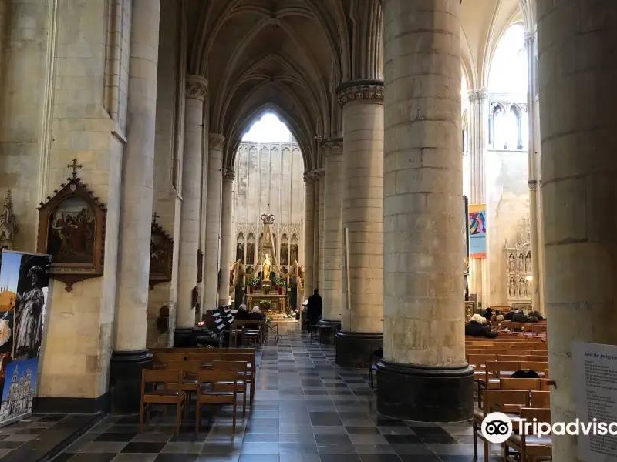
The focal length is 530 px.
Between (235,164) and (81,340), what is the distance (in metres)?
37.0

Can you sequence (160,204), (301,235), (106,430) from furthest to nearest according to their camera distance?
(301,235)
(160,204)
(106,430)

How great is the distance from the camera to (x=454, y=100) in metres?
8.50

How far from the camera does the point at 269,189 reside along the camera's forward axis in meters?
43.8

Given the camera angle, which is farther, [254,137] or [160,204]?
[254,137]

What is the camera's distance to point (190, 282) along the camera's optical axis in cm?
1572

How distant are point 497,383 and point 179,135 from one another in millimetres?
10787

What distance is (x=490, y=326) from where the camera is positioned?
16.6 m

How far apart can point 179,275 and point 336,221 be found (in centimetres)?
636

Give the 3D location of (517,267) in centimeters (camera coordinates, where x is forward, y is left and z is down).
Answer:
(2673, -1062, 186)

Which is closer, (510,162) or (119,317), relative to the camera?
(119,317)

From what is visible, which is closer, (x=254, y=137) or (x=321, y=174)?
(x=321, y=174)

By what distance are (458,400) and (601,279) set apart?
183 inches

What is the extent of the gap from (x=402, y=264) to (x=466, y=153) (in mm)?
24809

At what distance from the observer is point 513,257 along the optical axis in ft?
88.1

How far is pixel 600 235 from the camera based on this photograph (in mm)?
3720

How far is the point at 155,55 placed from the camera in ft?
31.1

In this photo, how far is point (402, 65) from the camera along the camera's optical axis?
8.56m

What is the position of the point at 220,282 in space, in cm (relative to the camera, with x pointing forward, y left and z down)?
(3074, 511, 299)

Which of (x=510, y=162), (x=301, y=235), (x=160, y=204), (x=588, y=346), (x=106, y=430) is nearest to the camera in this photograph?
(x=588, y=346)

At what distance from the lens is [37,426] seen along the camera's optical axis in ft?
22.4

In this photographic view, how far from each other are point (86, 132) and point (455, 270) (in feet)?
19.9

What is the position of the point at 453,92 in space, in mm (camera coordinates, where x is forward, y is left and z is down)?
(8519, -2349, -2250)
